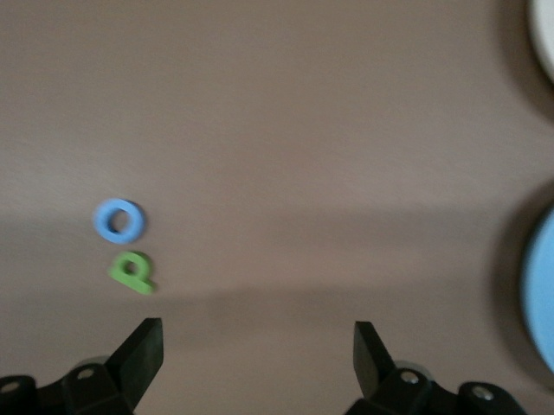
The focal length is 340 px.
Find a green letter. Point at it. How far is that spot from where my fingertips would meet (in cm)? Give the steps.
Where the fingertips would meet: pixel (258, 337), depth ~ 16.4 cm
Green letter: pixel (132, 271), depth ~ 25.2 cm
Forward = object depth - fingertip depth = 25.2 - 16.4 = 8.8 cm
Right of the fingertips ~ -10.0 cm
Down from the fingertips ~ -1.6 cm
Total distance = sqrt(forward**2 + right**2 + down**2) = sqrt(8.8**2 + (-10.0)**2 + (-1.6)**2) = 13.4 cm
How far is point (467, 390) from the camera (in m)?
0.099
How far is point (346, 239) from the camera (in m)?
0.266
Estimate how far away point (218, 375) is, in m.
0.259
